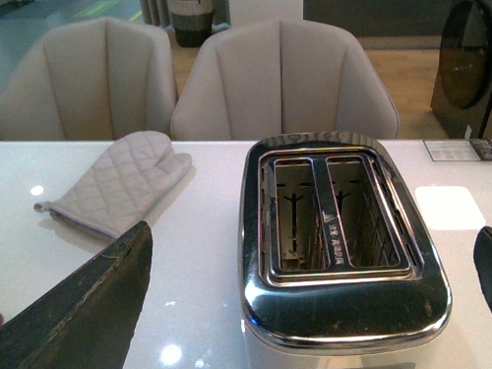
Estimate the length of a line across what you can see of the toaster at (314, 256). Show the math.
Actual size ≈ 14.9 cm
Opposite edges: (239, 256), (438, 256)
Apparent size = 438 - 239 = 199 px
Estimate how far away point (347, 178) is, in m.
0.418
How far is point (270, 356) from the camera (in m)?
0.253
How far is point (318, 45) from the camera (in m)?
0.897
